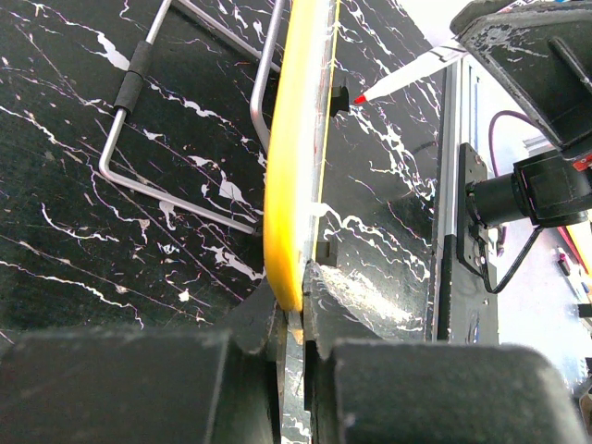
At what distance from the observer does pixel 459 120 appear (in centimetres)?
55.4

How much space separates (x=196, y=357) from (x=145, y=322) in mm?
181

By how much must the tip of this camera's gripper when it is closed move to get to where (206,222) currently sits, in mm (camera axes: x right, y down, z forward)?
(-58, -21, 89)

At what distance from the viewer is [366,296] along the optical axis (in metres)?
0.324

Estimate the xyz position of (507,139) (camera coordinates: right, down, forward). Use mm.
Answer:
(405, -166, 690)

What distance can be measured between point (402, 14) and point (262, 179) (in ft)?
1.324

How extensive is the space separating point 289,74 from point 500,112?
721 millimetres

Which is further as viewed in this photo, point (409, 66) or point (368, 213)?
point (368, 213)

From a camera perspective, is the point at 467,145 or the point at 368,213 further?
the point at 467,145

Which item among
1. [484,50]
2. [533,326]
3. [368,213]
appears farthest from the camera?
[533,326]

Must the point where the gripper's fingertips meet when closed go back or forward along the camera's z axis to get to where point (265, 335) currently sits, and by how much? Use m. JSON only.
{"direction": "back", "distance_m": 0.068}

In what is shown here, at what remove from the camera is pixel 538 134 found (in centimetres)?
75.0

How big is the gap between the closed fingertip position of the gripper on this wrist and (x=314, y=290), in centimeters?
3.1

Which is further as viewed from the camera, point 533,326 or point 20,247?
point 533,326

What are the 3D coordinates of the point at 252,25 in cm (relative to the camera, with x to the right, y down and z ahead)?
(-3.8, -17.3, 30.9)

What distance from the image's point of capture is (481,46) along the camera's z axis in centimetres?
15.1

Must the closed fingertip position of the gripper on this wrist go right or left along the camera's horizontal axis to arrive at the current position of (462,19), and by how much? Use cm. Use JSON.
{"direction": "right", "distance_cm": 7.5}

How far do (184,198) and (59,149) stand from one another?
0.236ft

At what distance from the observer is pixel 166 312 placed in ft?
0.684

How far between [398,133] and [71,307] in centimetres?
37.4

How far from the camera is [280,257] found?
80mm

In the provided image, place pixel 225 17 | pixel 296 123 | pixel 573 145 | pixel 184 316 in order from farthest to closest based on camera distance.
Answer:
pixel 225 17
pixel 184 316
pixel 573 145
pixel 296 123

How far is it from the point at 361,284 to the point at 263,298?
0.740ft

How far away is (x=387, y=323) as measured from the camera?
13.15 inches

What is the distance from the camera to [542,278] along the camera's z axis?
64.2 centimetres

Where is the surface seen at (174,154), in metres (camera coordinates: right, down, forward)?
(-0.080, -0.046, 0.234)

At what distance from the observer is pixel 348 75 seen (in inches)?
15.23
